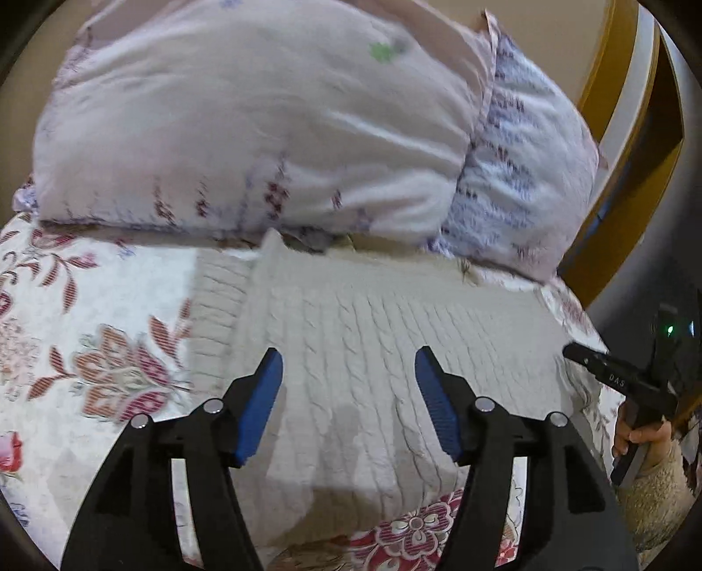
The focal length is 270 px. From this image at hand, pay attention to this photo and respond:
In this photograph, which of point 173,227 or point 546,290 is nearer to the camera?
point 173,227

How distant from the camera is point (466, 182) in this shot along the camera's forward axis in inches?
13.48

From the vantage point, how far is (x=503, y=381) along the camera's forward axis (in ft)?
0.669

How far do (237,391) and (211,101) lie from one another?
0.615 ft

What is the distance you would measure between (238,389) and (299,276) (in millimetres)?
148

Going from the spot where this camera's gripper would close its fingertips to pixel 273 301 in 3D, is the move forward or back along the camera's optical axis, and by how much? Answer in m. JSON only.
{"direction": "forward", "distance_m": 0.063}

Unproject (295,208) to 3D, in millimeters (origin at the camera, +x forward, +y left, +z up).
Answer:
(225, 48, 69)

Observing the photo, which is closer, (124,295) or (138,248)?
(124,295)

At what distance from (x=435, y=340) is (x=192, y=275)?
0.211 meters

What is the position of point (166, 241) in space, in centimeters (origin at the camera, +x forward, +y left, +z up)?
(20.9, 17.1, 4.3)

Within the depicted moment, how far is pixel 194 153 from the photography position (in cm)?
15.9

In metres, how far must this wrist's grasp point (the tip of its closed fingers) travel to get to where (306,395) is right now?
0.040

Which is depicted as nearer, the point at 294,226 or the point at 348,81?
the point at 348,81

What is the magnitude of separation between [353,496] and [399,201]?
252mm

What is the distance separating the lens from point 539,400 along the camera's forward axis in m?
0.199

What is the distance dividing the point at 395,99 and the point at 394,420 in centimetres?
25.1

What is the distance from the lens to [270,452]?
0.113m

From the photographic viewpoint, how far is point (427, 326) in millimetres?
228

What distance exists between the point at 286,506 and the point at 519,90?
20.71 inches

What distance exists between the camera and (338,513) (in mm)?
98

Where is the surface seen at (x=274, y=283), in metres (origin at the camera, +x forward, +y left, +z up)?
(0.208, 0.059, 0.003)

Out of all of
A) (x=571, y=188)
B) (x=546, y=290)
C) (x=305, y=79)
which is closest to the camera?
(x=305, y=79)

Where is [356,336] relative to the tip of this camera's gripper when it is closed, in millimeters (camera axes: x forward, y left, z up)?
(63, -5, -1)

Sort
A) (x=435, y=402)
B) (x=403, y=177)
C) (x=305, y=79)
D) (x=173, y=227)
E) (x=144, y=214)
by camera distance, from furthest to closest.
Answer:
(x=403, y=177) > (x=173, y=227) > (x=144, y=214) > (x=305, y=79) > (x=435, y=402)

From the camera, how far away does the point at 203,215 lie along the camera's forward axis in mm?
203

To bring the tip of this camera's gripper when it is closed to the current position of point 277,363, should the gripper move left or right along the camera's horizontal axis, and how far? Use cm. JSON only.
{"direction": "left", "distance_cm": 3.1}

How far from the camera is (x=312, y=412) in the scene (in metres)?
0.138
